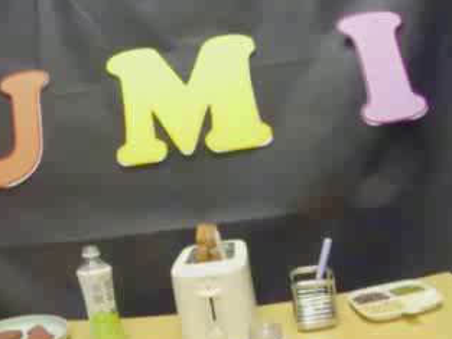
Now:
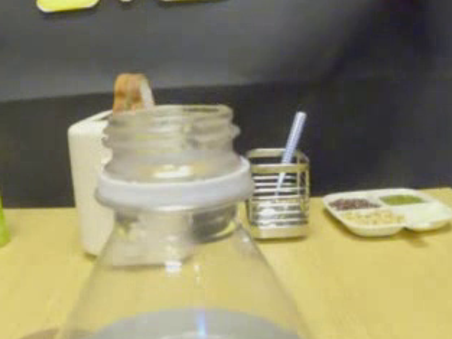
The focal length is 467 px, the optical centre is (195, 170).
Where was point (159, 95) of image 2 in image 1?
[224, 232]
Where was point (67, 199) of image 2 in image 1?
[166, 313]
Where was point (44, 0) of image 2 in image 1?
[122, 157]
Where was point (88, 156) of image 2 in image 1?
[189, 291]
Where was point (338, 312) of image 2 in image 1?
out of view
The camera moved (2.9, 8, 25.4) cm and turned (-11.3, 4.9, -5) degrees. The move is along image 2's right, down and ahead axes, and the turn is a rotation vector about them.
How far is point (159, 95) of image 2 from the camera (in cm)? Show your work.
Same point in image 1: (224, 232)
Lens distortion: too large to triangulate
Depth ≈ 74.3 cm
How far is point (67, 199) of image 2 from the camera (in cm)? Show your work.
Same point in image 1: (166, 313)
Lens distortion: too large to triangulate
Depth ≈ 75.9 cm
